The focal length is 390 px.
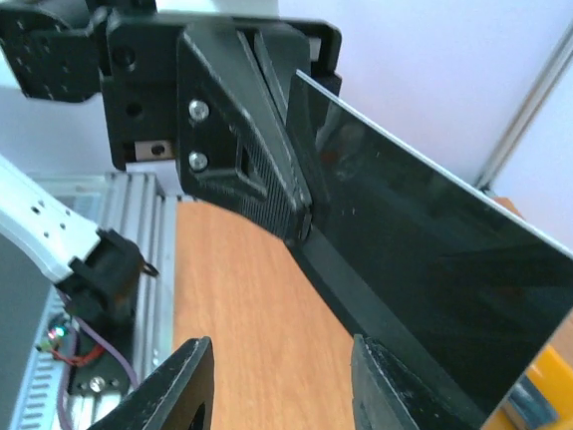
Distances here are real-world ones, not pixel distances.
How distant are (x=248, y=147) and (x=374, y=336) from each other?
0.065 m

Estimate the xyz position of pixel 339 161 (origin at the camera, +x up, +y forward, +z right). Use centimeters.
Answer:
(1.3, 9.5, 1.3)

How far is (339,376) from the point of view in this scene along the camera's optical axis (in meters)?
0.517

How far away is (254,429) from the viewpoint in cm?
45.6

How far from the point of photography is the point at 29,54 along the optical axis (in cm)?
22.8

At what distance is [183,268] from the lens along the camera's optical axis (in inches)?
23.88

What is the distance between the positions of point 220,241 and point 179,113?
52.2 centimetres

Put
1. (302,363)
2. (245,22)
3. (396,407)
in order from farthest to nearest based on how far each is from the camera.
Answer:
(302,363) → (245,22) → (396,407)

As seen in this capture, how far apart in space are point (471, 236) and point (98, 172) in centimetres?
76.2

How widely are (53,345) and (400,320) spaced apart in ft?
1.675

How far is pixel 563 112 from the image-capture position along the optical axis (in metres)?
0.721

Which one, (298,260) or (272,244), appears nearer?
(298,260)

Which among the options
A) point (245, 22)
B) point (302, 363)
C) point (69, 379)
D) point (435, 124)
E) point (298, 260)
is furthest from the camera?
point (435, 124)

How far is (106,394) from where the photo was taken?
0.454 meters

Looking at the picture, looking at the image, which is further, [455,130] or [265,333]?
[455,130]

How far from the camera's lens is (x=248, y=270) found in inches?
24.44

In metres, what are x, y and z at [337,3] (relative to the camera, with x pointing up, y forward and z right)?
(0.312, 0.581, 0.075)

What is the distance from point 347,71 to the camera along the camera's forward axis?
663 millimetres

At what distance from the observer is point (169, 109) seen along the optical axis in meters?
0.158

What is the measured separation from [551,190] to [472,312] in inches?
32.60

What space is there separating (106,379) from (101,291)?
0.415ft

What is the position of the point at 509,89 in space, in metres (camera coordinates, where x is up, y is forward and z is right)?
(0.239, 0.748, 0.425)
